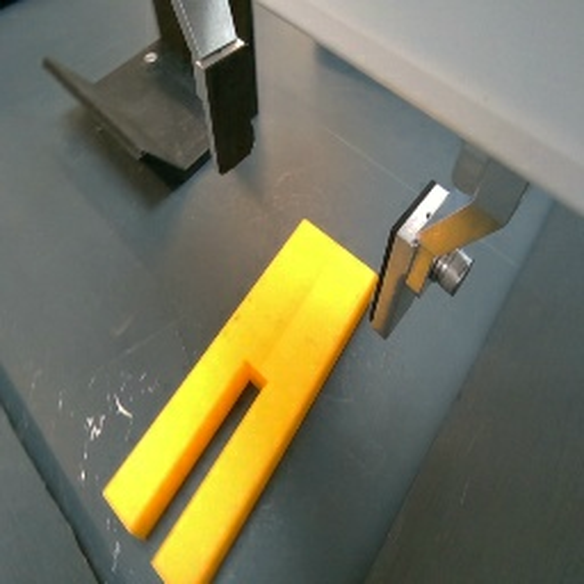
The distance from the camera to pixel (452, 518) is 14.2 cm.
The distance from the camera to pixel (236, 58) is 14.4 cm.
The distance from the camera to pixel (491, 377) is 17.6 cm.
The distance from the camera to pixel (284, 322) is 18.7 cm.
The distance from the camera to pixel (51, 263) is 22.9 cm.
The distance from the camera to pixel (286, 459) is 17.8 cm.
